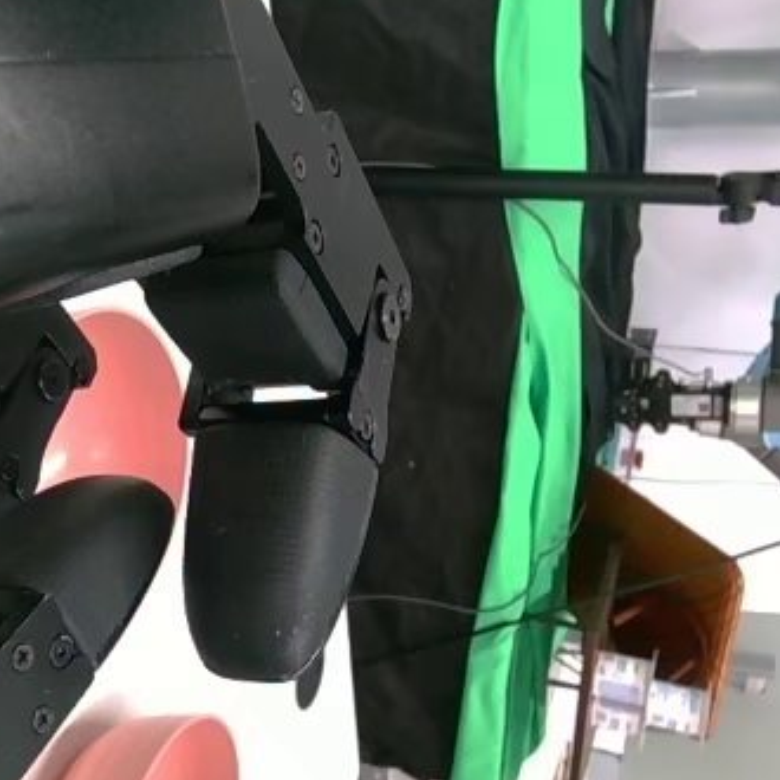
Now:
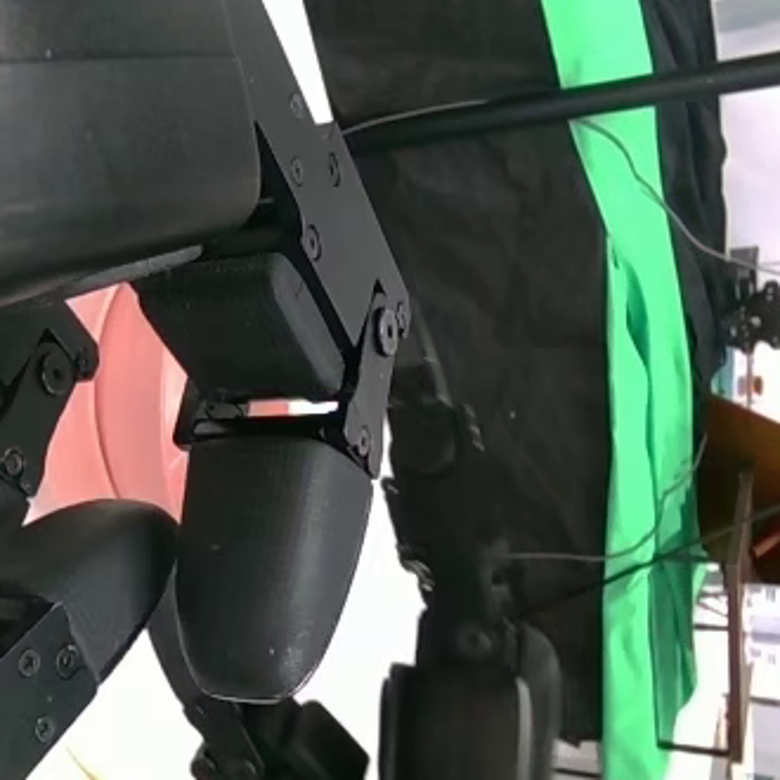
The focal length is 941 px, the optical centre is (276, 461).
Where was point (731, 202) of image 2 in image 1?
[638, 290]
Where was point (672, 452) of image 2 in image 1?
[552, 518]
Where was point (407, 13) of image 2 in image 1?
[369, 68]
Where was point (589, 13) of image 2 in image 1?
[537, 102]
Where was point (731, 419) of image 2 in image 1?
[609, 491]
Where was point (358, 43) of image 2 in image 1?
[318, 88]
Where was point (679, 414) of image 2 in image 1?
[564, 483]
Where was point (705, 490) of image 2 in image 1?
[576, 557]
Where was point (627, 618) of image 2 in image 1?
[489, 669]
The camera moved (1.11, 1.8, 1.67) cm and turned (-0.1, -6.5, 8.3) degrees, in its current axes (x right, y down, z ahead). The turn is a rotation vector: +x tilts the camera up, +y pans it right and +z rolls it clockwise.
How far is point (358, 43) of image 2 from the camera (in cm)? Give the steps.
Match in image 1: (318, 88)
Lens distortion: small
Corrected for the turn = (318, 88) rotated by (0.1, 6.5, -8.3) degrees = (370, 73)
Disparity in y = 73 − 43 = 30 px
Pixels from centre = 73 − 461 = -388 px
Depth = (focal length × move down − pixels from centre × move ahead) ÷ disparity = (941 × 1.8 − (-388) × 1.67) ÷ 30 = (1693.8 − (-647.96)) ÷ 30 = 2341.76 ÷ 30 = 78.1 cm
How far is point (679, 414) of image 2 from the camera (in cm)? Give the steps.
Match in image 1: (564, 483)
Lens distortion: small
Corrected for the turn = (564, 483) rotated by (0.1, 6.5, -8.3) degrees = (685, 431)
Disparity in y = 431 − 414 = 17 px
Pixels from centre = 431 − 461 = -30 px
Depth = (focal length × move down − pixels from centre × move ahead) ÷ disparity = (941 × 1.8 − (-30) × 1.67) ÷ 17 = (1693.8 − (-50.1)) ÷ 17 = 1743.9 ÷ 17 = 102.6 cm
